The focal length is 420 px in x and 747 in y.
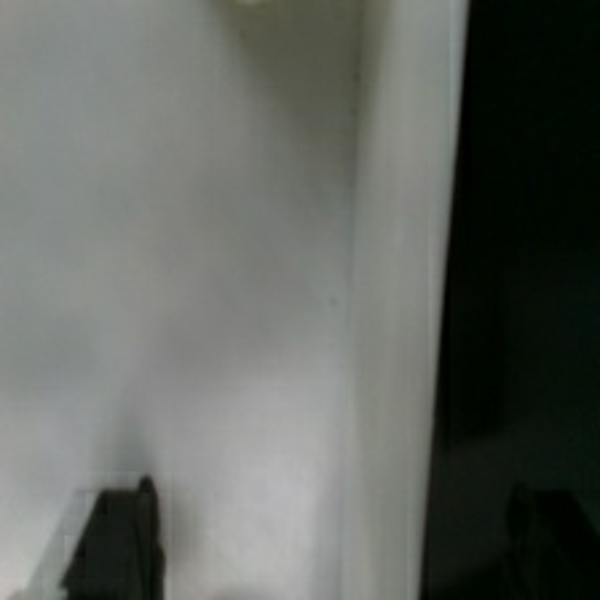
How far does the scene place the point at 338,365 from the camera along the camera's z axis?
0.087 meters

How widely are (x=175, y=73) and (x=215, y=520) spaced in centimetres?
5.1

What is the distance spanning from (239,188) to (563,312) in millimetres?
72

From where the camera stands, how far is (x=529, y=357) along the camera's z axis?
95 mm

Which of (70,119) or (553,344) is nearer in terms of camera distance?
(70,119)

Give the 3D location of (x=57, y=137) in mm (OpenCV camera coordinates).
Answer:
(-43, -15, 73)

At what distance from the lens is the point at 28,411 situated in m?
0.081

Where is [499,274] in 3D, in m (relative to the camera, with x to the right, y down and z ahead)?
(0.041, -0.002, 0.090)

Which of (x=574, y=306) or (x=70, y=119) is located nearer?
(x=70, y=119)

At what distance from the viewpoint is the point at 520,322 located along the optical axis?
3.65 inches

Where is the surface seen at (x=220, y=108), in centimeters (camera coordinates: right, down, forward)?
(-1.5, -1.9, 7.6)

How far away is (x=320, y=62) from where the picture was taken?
76 millimetres

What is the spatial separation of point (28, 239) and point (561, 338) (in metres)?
0.109

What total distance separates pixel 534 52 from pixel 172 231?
72 mm

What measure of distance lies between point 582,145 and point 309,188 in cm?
5.7

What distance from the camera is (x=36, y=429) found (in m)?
0.082

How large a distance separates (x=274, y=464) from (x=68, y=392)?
41 mm

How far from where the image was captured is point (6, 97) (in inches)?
2.82

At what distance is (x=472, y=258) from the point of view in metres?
0.088

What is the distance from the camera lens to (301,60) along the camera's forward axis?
0.248ft
